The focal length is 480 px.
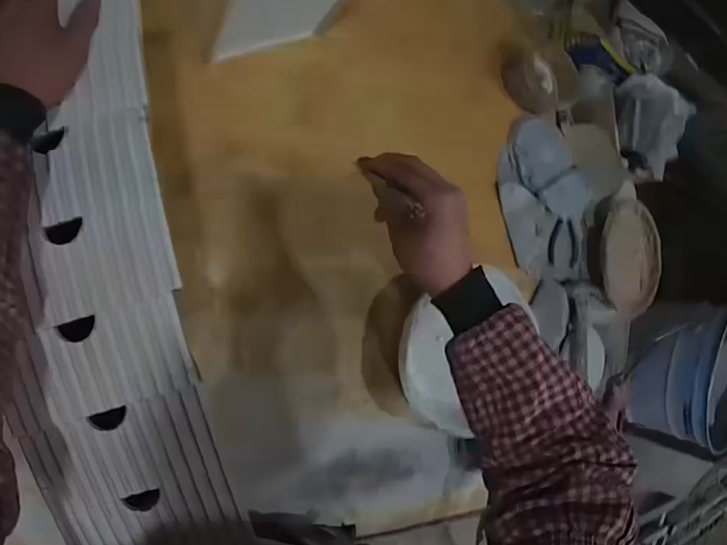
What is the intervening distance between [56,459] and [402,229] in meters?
0.29

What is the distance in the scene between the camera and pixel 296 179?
50.4 cm

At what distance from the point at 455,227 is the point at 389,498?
0.39 meters

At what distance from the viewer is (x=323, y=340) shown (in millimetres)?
517

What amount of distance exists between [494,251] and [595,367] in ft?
0.97

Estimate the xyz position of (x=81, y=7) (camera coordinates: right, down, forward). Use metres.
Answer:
(-0.186, -0.189, 0.248)

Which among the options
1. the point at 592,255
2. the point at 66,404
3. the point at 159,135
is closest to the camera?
the point at 66,404

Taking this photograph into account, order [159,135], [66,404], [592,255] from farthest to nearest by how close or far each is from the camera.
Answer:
1. [592,255]
2. [159,135]
3. [66,404]

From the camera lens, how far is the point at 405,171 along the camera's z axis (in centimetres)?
34.7

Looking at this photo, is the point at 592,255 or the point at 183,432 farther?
the point at 592,255

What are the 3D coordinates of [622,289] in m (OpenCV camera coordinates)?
(0.406, 0.017, 0.667)

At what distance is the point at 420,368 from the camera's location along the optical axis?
52.0 cm

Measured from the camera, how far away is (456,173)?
0.58 meters

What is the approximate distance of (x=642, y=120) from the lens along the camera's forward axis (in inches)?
23.37

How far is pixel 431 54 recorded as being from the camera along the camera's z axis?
577 mm

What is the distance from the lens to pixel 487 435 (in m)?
0.34

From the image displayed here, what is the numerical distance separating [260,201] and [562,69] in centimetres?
51.2

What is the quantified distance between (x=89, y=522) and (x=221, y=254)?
296 mm

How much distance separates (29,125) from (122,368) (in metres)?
0.17

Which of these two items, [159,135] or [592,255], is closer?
[159,135]

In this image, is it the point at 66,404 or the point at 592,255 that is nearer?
the point at 66,404

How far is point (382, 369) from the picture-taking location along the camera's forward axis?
54.9cm

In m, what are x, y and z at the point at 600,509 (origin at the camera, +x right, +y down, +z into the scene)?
(0.168, 0.158, 0.270)
